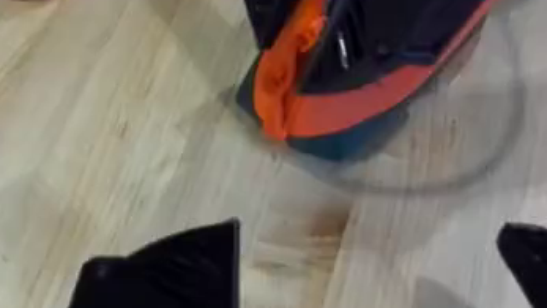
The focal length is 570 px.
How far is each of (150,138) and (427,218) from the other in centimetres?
17.0

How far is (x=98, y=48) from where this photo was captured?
0.376 m

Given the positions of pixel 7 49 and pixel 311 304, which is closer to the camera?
pixel 311 304

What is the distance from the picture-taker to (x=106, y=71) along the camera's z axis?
36.9 cm

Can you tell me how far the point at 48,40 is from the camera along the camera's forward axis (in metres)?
0.379

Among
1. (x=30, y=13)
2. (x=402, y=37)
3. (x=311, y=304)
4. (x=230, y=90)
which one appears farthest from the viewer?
(x=30, y=13)

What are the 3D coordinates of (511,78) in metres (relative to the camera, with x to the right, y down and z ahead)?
(0.147, -0.046, 0.367)

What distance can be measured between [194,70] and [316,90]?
0.137m

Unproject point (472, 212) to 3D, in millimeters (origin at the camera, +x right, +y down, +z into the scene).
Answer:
(112, 33, 331)

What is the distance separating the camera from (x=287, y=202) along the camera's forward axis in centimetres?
33.2

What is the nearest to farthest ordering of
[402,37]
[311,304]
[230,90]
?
1. [402,37]
2. [311,304]
3. [230,90]

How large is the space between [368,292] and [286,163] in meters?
0.088

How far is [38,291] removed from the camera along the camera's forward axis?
1.015ft

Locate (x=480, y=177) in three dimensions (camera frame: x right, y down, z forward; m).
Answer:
(0.119, 0.014, 0.340)

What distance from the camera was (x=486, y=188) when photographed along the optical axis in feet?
1.105

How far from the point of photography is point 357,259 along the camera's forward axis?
318 mm

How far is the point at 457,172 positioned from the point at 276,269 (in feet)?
0.395

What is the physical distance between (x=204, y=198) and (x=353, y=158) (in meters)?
0.092

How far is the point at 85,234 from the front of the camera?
323 mm

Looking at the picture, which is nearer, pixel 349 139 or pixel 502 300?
pixel 502 300

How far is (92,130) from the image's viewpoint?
35.1 cm

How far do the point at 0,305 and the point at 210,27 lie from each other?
0.213 m

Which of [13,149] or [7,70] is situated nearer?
[13,149]
